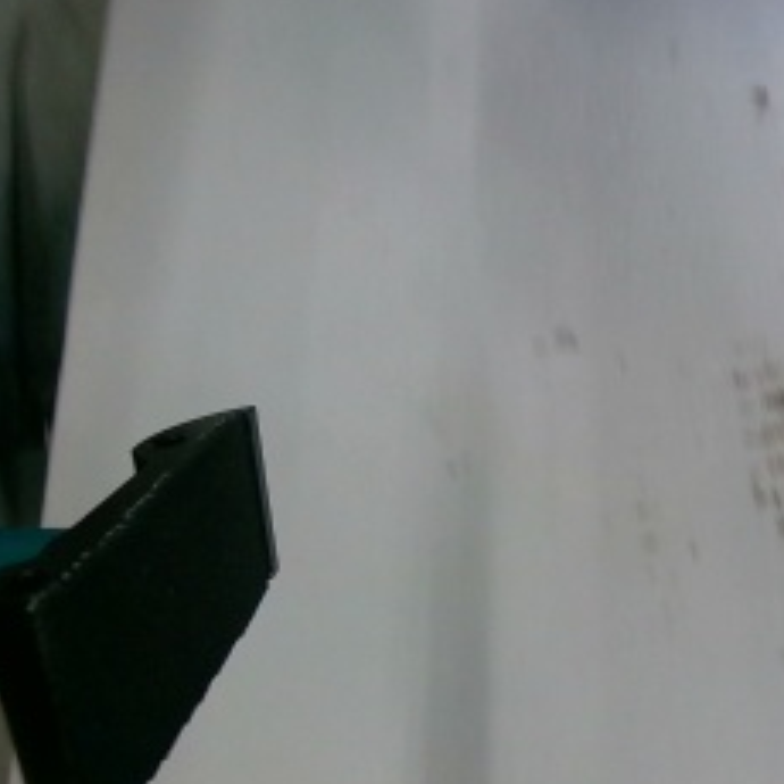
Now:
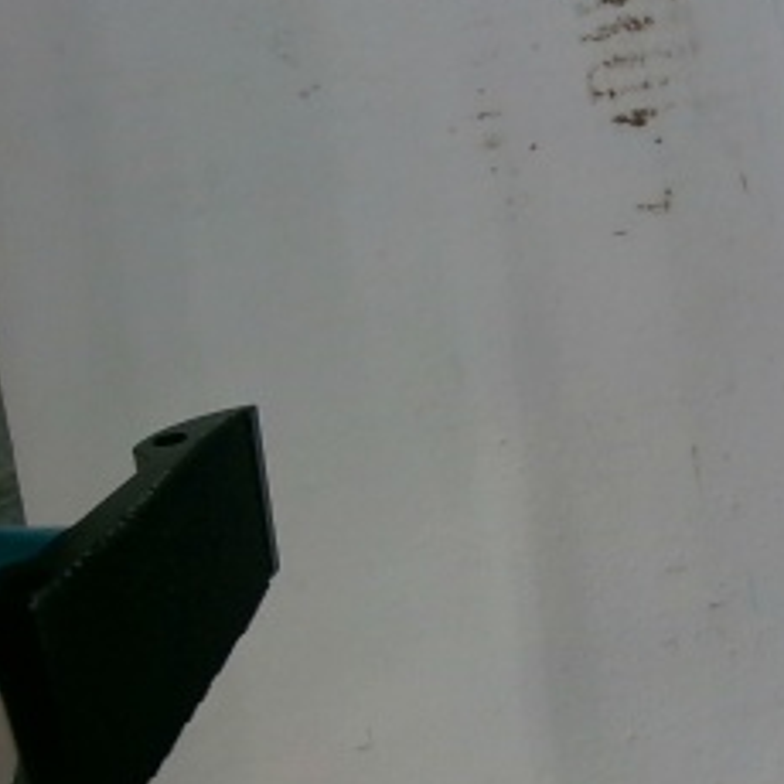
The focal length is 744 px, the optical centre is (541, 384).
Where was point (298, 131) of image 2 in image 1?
[437, 502]
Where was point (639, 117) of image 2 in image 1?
out of view
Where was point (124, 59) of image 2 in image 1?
[259, 402]
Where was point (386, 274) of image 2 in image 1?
[518, 683]
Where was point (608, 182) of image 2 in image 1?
[772, 593]
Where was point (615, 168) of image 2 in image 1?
[779, 578]
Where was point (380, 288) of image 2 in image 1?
[508, 700]
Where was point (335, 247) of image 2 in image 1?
[462, 644]
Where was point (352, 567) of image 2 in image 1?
out of view
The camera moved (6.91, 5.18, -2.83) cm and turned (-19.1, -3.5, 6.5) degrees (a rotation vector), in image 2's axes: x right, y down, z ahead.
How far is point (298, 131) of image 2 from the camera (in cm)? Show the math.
In image 1: (437, 502)
Lens distortion: small
Without the rotation = (437, 502) rotated by (19.1, 3.5, -6.5) degrees = (483, 261)
Parallax in x = 483 - 298 = 185 px
Pixels from centre = 483 - 541 = -58 px
Depth = (focal length * move right - pixels from centre * move ahead) / parallax = (744 * 6.91 - (-58) * (-2.83)) / 185 = (5141.04 - 164.14) / 185 = 4976.9 / 185 = 26.9 cm
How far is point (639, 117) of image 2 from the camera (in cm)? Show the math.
In image 1: out of view, so can't triangulate
Depth by eye ~ 27.6 cm
